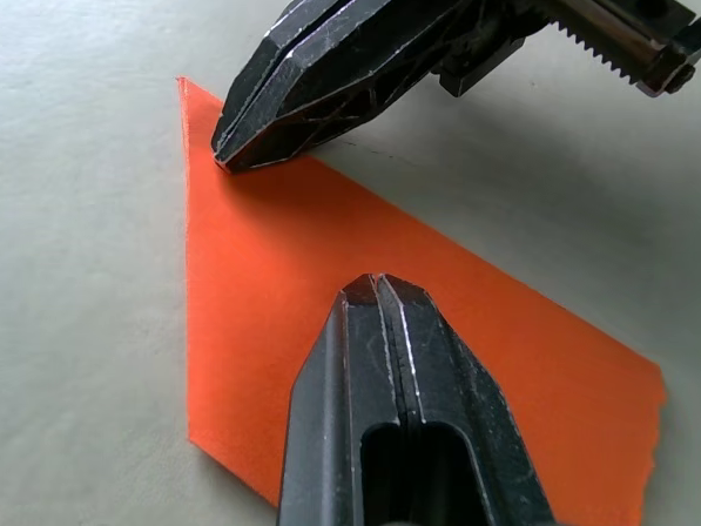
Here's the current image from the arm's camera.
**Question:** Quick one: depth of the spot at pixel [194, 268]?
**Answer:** The spot at pixel [194, 268] sits about 0.100 m away.

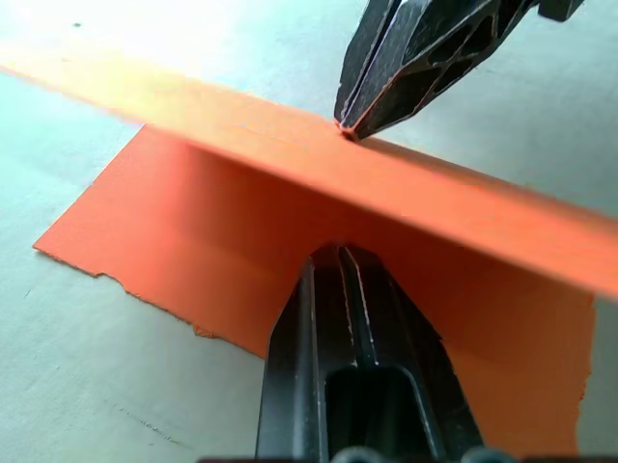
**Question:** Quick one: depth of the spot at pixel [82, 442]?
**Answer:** The spot at pixel [82, 442] sits about 0.084 m away.

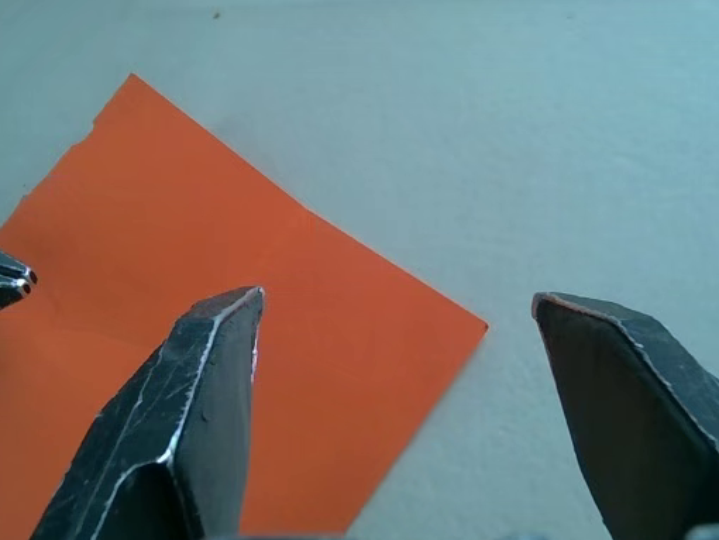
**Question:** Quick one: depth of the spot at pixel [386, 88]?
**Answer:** The spot at pixel [386, 88] sits about 0.195 m away.

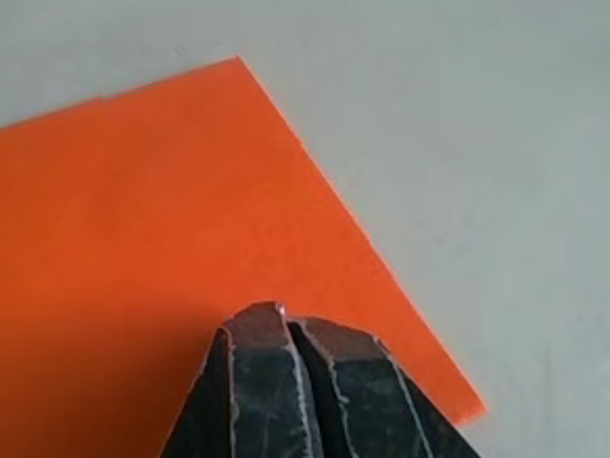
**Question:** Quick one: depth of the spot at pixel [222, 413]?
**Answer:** The spot at pixel [222, 413] sits about 0.070 m away.

